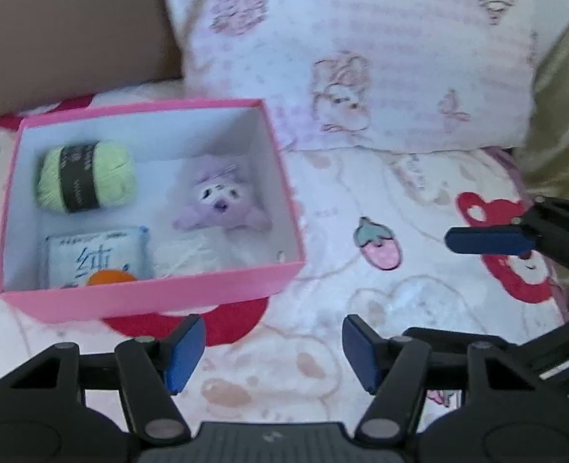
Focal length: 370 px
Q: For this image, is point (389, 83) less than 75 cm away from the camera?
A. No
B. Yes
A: B. Yes
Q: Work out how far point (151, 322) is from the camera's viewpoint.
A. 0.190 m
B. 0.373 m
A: B. 0.373 m
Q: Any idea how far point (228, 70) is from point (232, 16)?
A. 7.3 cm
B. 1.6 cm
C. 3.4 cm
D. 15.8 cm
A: A. 7.3 cm
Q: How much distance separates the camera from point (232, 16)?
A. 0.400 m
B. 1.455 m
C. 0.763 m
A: A. 0.400 m
